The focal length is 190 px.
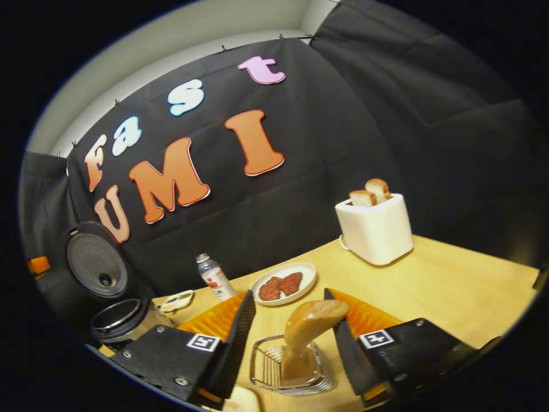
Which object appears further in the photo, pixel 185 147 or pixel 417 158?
pixel 185 147

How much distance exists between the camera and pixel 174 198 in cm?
66.4

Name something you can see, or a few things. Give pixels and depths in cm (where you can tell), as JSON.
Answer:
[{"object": "open rice cooker", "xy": [119, 319]}, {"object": "white toaster", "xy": [375, 230], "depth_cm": 34.0}, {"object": "small bottle", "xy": [213, 277], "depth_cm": 43.1}, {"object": "wooden spoon", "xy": [309, 325], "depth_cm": 8.5}, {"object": "wooden table", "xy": [450, 286]}, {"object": "wire chopstick holder", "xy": [268, 366]}]

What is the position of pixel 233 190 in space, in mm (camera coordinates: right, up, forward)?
(-157, 65, 680)

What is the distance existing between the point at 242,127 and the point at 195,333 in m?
0.737

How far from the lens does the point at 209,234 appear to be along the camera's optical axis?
690 mm

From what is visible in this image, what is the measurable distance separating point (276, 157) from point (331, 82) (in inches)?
19.94

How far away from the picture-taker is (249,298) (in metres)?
0.120

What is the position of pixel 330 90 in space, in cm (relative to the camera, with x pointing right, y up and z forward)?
(23.7, 58.7, 64.1)

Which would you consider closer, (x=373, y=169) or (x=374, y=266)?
(x=374, y=266)

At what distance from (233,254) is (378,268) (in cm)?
53.6

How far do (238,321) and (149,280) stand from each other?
3.194 feet

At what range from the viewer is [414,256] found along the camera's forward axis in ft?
1.053

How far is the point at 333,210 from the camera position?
2.336ft

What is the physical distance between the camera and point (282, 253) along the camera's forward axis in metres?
0.709

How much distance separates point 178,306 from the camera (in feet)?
1.695

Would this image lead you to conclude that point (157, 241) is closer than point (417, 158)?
No

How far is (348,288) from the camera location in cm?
34.0
